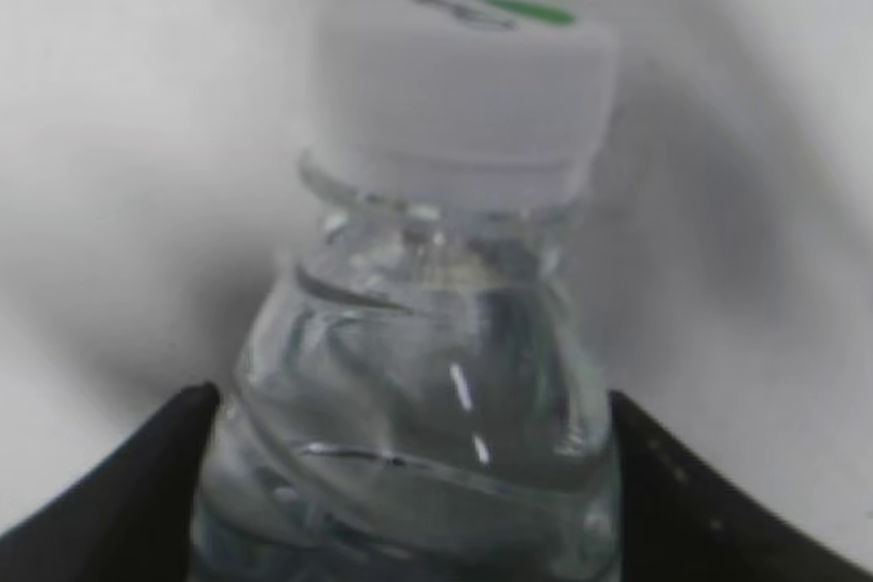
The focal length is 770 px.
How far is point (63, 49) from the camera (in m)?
0.11
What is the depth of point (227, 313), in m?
0.13
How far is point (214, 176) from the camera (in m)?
0.12
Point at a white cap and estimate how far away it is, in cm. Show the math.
Pixel: (464, 103)
Edge pixels: (315, 85), (607, 117)
Size in pixels = sqrt((607 - 315)**2 + (117 - 85)**2) = 294 px
Real size ~ 4.5 cm
Distance from the camera = focal length * real size / size in pixels = 770 * 4.5 / 294 = 11.8 cm
